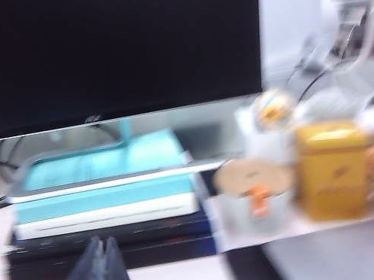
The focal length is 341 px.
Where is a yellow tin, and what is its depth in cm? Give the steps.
Pixel: (332, 170)
Opposite edges: (330, 120), (335, 220)
Size in the image = √((335 - 330)² + (220 - 120)²) = 100 px
Actual size ≈ 14.2 cm
Depth = focal length · actual size / size in the image = 341 · 14.2 / 100 = 48.4 cm
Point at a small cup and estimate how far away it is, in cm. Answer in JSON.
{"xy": [254, 190], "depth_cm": 44.8}
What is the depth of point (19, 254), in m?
0.461
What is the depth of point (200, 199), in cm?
50.6
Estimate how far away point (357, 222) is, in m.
0.472
